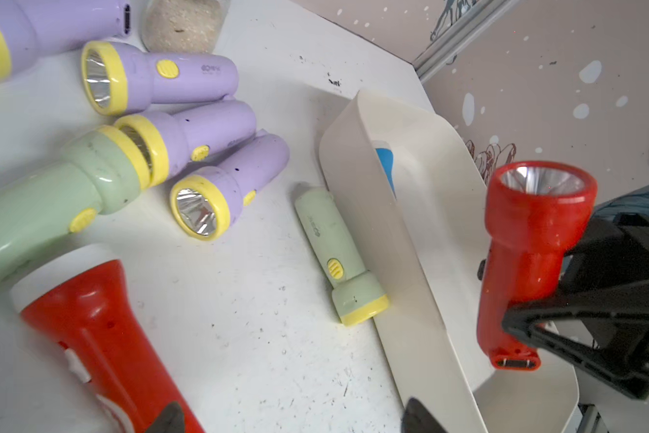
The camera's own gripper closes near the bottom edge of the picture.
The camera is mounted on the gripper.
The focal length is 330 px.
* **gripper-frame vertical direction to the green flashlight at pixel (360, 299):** down
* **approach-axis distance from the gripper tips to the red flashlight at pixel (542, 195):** 8.5 cm
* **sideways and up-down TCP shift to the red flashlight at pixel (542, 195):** right by 12.1 cm / up by 2.9 cm
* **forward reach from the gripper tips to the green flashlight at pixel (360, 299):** 15.9 cm
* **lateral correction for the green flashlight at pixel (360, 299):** right
